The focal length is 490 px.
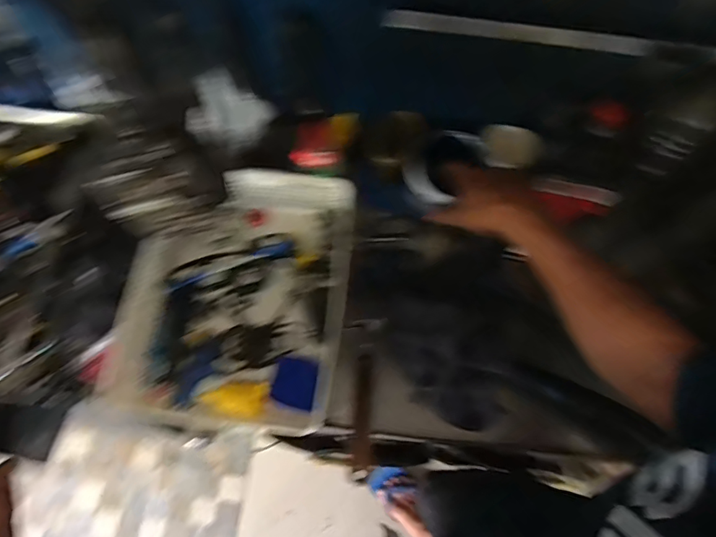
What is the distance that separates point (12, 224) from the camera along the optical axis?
2.161 feet

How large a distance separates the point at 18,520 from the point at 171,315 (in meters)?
1.096

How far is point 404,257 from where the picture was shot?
0.684 metres

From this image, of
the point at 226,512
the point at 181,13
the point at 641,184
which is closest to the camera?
the point at 181,13

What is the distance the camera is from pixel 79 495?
4.429ft

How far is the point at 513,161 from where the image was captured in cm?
66.4

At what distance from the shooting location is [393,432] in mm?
613

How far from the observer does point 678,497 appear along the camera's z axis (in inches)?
10.19

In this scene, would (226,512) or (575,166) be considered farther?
(226,512)

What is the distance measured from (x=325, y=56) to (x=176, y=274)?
0.349m

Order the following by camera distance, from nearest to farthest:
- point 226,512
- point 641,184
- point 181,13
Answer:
point 181,13, point 641,184, point 226,512

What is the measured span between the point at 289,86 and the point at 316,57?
0.056 metres

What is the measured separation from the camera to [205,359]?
2.060ft

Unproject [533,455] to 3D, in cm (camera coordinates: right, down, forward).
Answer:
(22.4, 23.9, 62.8)

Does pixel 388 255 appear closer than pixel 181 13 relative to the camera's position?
No

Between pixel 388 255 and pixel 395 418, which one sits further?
pixel 388 255

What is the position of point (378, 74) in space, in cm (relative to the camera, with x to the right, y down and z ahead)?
(2.6, -24.8, 62.9)

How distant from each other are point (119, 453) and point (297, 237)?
102.5 centimetres

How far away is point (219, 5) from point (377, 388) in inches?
19.24

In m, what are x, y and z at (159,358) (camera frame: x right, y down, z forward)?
(-0.246, 0.111, 0.609)

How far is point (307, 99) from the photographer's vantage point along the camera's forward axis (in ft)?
2.190

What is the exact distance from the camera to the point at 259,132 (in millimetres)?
667

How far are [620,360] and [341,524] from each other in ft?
3.510
